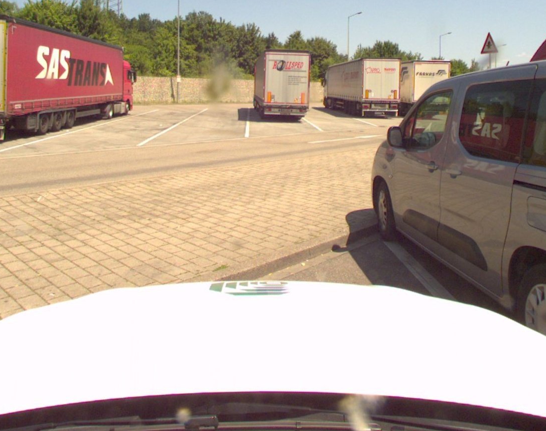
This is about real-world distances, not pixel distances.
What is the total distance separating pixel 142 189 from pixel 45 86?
1221cm

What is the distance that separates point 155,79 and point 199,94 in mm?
5516

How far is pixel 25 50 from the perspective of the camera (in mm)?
14926

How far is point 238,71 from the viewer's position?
55284 millimetres

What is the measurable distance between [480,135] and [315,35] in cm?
7161

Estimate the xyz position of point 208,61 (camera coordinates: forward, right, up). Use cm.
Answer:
(5123, -734, 1659)

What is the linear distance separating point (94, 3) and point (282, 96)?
26.8 m

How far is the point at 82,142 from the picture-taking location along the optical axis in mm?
15876

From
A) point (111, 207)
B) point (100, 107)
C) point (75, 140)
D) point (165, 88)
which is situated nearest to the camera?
point (111, 207)

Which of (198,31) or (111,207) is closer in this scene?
(111,207)

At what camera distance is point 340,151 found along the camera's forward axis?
1210 cm

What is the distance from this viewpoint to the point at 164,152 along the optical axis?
44.5ft

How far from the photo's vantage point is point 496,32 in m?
16.3

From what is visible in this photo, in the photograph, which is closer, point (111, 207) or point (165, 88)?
point (111, 207)

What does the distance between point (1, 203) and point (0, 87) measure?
9.60 metres

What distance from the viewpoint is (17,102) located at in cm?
1490

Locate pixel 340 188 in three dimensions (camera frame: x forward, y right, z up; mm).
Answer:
(7711, 1003, 432)

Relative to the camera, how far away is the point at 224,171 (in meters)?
8.90

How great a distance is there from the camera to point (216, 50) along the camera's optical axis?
5381 centimetres

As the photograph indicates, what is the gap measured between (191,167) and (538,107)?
803 centimetres

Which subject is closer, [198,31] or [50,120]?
[50,120]

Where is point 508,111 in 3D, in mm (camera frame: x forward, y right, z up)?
(3107, 1482, 656)

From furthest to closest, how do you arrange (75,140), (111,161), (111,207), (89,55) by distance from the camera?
(89,55), (75,140), (111,161), (111,207)
